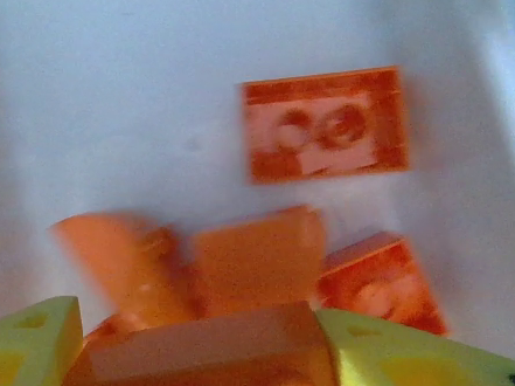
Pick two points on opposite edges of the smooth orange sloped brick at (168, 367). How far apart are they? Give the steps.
True span ≈ 3.9 cm
Opposite edges: (72, 367), (332, 367)
Apparent span = 332 - 72 = 260 px
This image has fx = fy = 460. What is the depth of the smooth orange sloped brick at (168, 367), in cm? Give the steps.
Depth = focal length * true span / apparent span = 460 * 3.9 / 260 = 6.9 cm
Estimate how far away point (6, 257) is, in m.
0.158
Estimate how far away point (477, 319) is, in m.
0.152
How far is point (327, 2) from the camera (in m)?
0.163
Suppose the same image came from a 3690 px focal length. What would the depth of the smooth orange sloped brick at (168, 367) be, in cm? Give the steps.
Depth = focal length * true span / apparent span = 3690 * 3.9 / 260 = 55.4 cm
